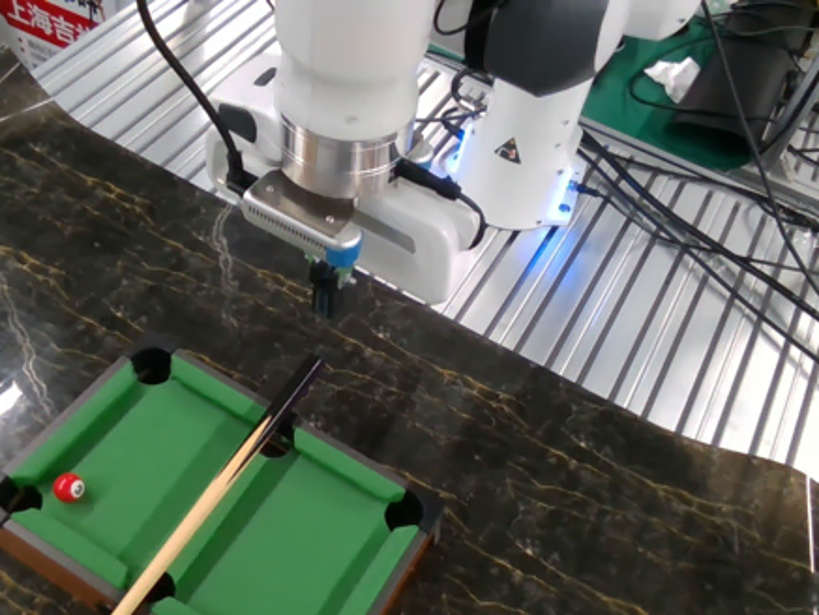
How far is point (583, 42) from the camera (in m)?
0.467
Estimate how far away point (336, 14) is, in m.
0.423
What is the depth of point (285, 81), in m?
0.482
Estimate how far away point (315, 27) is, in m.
0.433
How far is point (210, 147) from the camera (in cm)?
58.0
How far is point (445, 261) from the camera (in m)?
0.541
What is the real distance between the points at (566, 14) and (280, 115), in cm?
17.1
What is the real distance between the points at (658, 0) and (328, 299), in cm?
47.4
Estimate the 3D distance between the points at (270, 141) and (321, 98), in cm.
6.0
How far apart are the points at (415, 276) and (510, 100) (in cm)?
51.2
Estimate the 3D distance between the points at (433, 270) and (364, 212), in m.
0.059
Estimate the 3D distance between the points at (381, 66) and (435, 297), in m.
0.171
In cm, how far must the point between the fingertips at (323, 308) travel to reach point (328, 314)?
1.5
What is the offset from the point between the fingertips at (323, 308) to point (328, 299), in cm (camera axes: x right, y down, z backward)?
0.6, -0.6, 3.0
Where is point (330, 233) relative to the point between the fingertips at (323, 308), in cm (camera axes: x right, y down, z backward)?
1.2, -4.8, 10.1
